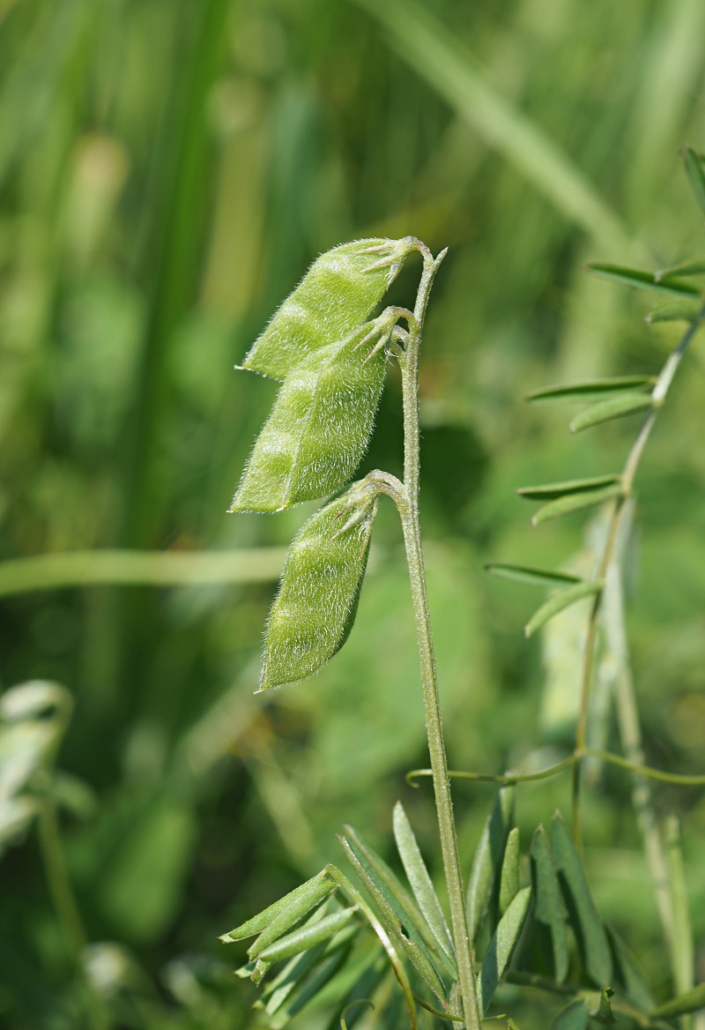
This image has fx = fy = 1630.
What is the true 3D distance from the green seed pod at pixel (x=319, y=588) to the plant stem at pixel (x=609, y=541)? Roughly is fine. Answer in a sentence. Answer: My estimate is 23 mm.
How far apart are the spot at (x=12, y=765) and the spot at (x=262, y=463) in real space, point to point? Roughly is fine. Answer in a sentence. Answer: I get 47 mm.
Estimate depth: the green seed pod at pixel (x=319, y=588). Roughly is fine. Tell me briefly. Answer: Around 67 mm.
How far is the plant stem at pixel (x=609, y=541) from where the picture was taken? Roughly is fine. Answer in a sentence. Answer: Its depth is about 84 mm.
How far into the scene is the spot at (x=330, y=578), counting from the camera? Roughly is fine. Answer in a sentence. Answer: It's roughly 67 mm from the lens.
